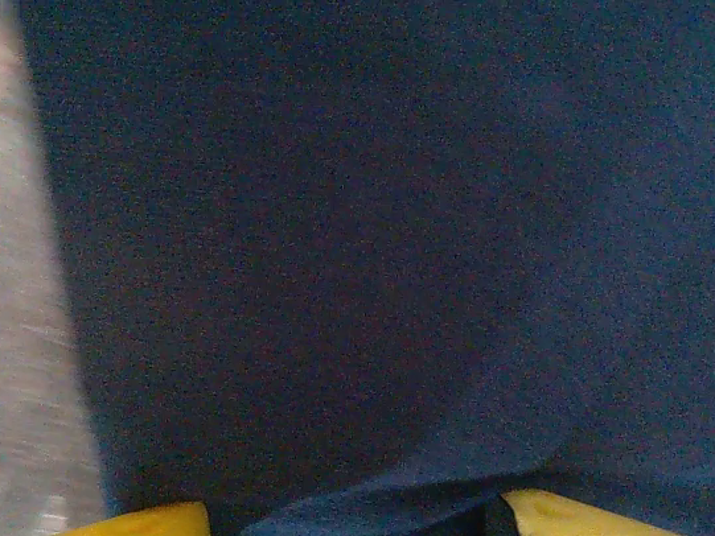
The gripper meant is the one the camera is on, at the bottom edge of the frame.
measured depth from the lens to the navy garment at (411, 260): 0.088 metres.
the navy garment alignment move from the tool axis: Right 0.012 metres and up 0.042 metres.
